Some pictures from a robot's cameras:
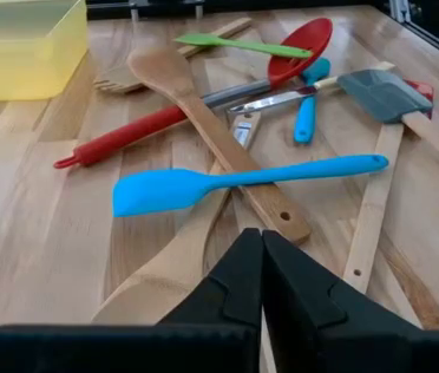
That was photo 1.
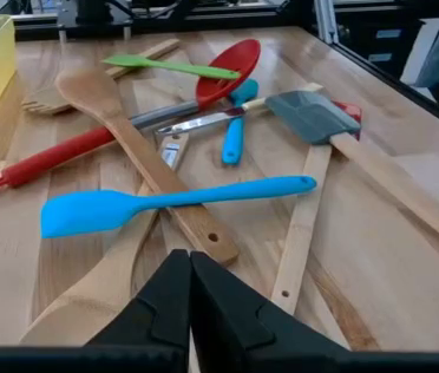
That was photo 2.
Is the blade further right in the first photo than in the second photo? Yes.
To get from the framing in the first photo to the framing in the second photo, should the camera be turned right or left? Right.
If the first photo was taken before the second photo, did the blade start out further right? Yes.
